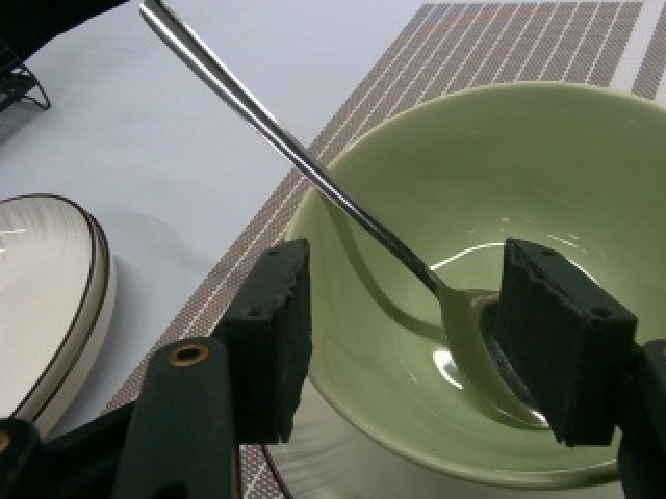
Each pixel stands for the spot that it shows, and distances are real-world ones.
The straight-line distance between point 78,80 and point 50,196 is 27 cm.
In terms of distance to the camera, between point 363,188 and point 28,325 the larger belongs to point 28,325.
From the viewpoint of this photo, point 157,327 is 24 cm away.
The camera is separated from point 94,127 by 40 cm.
